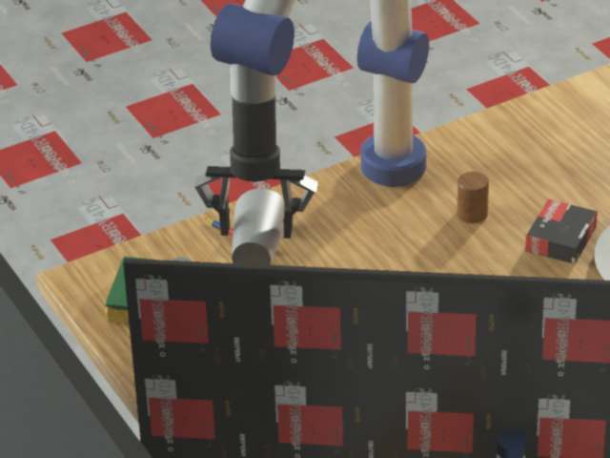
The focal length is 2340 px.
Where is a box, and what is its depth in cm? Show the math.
Location: (561, 231)
Opposite edges: (533, 223), (589, 238)
Apparent size = √((589 - 533)² + (238 - 223)²) = 58 px
Real size ≈ 7.7 cm
Depth = focal length · real size / apparent size = 2340 · 7.7 / 58 = 310.7 cm
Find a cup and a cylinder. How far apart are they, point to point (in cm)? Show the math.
Cup: pixel (257, 227), depth ≈ 282.0 cm
Cylinder: pixel (473, 197), depth ≈ 311.8 cm
Offset in the image plane ≈ 28.4 cm
Depth offset = 311.8 - 282.0 = 29.8 cm
Total distance = √(offset in the image plane² + depth offset²) = √(28.4² + 29.8²) = 41.2 cm
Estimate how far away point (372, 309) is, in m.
2.45
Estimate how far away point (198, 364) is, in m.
2.53
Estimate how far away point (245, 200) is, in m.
2.88
